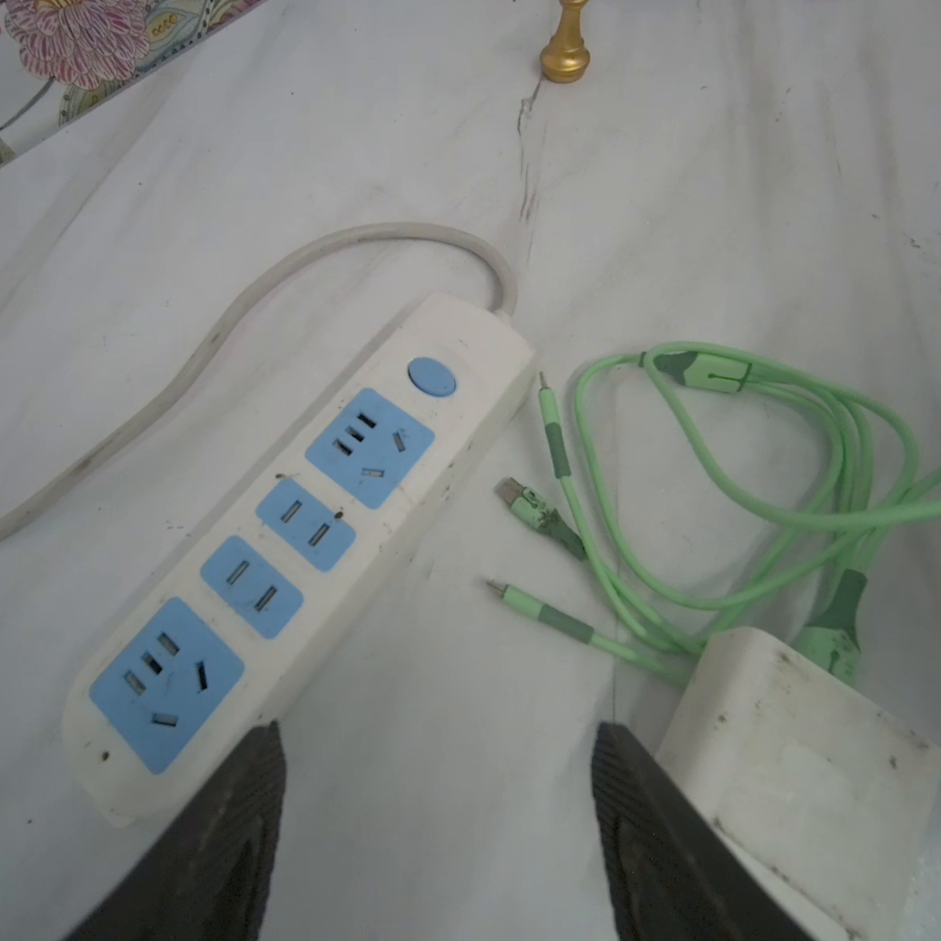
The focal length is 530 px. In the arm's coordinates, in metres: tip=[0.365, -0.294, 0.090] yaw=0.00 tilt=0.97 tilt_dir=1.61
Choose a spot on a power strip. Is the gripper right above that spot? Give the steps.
Power strip: pixel (215, 652)
Spot straight below the gripper: (454, 761)
Error right in the picture ≈ -0.070 m
Error up in the picture ≈ 0.027 m
Picture right, in the arm's axes = (cos(yaw), sin(yaw)) = (cos(0.00), sin(0.00)) = (1.000, 0.000)
Picture up, in the arm's axes = (-sin(yaw), cos(yaw)) = (0.000, 1.000)
Move = error right × picture right + error up × picture up = -0.070 × (1.000, 0.000) + 0.027 × (0.000, 1.000) = (-0.070, 0.027) m
Goal = tip + move = (0.365, -0.294) + (-0.070, 0.027) = (0.295, -0.267) m
Distance to move = √((-0.070)² + 0.027²) = 0.075 m
Lined up (within 0.02 m)? 0.075 ≥ 0.02, so no
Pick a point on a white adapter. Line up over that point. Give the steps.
White adapter: pixel (811, 779)
Spot straight below the gripper: (454, 761)
Error right in the picture ≈ 0.089 m
Error up in the picture ≈ -0.004 m
Picture right, in the arm's axes = (cos(yaw), sin(yaw)) = (cos(0.00), sin(0.00)) = (1.000, 0.000)
Picture up, in the arm's axes = (-sin(yaw), cos(yaw)) = (0.000, 1.000)
Move = error right × picture right + error up × picture up = 0.089 × (1.000, 0.000) + (-0.004) × (0.000, 1.000) = (0.089, -0.004) m
Goal = tip + move = (0.365, -0.294) + (0.089, -0.004) = (0.454, -0.298) m
Distance to move = √(0.089² + (-0.004)²) = 0.089 m
Lined up before moving (within 0.02 m)? 0.089 ≥ 0.02, so no
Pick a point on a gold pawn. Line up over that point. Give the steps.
Gold pawn: pixel (565, 56)
Spot straight below the gripper: (454, 761)
Error right in the picture ≈ 0.068 m
Error up in the picture ≈ 0.334 m
Picture right, in the arm's axes = (cos(yaw), sin(yaw)) = (cos(0.00), sin(0.00)) = (1.000, 0.000)
Picture up, in the arm's axes = (-sin(yaw), cos(yaw)) = (0.000, 1.000)
Move = error right × picture right + error up × picture up = 0.068 × (1.000, 0.000) + 0.334 × (0.000, 1.000) = (0.068, 0.334) m
Goal = tip + move = (0.365, -0.294) + (0.068, 0.334) = (0.433, 0.040) m
Distance to move = √(0.068² + 0.334²) = 0.341 m
Lined up before moving (within 0.02 m)? 0.341 ≥ 0.02, so no
